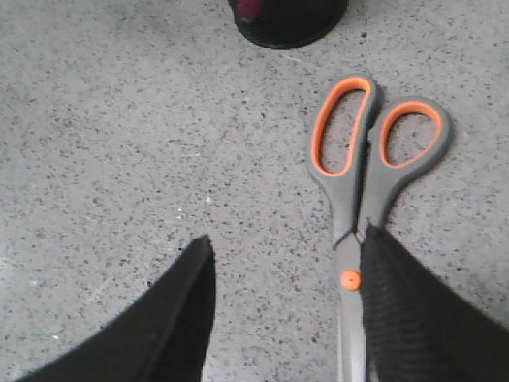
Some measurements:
Depth-wise, along the approach, the scissors at [363, 190] lies in front of the fingers by 13 cm.
The lateral offset of the scissors at [363, 190] from the gripper fingertips is 4 cm to the right.
